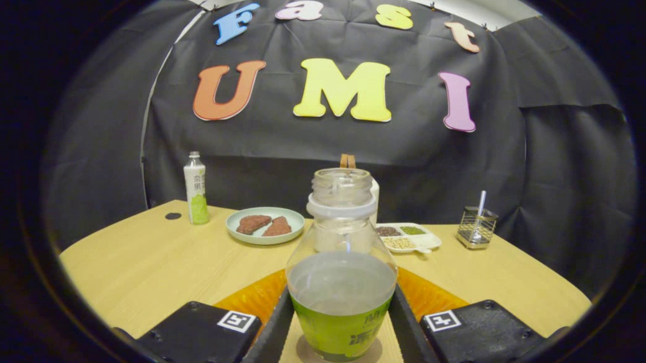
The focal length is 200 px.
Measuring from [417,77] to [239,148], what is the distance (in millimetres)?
748

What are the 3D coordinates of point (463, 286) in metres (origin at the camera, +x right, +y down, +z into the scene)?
(0.246, 0.216, 0.240)

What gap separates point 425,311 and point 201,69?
109.9cm

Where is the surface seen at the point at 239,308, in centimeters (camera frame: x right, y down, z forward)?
(-4.6, 7.5, 7.7)

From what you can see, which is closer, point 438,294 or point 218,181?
point 438,294

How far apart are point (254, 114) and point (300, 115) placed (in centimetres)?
17.2

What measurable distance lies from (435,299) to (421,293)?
0.011m

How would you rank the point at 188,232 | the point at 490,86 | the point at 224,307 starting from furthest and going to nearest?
the point at 490,86 > the point at 188,232 > the point at 224,307

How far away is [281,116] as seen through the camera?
0.666 m

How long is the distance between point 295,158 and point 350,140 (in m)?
0.200

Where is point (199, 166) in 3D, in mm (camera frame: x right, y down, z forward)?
(-338, -50, 468)

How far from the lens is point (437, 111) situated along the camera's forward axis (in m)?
0.625

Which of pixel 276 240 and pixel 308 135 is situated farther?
pixel 308 135

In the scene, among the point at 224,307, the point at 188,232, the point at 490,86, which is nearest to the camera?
the point at 224,307

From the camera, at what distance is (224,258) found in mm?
329

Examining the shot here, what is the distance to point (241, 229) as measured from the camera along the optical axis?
1.493ft

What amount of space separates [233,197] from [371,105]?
0.632 meters

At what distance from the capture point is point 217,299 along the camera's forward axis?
0.206 meters

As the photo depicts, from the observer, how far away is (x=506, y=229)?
63.0 centimetres

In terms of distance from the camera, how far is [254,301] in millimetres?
86

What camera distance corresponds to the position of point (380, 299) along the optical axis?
0.081m

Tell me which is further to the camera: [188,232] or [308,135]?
[308,135]

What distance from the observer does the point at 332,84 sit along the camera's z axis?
2.130ft
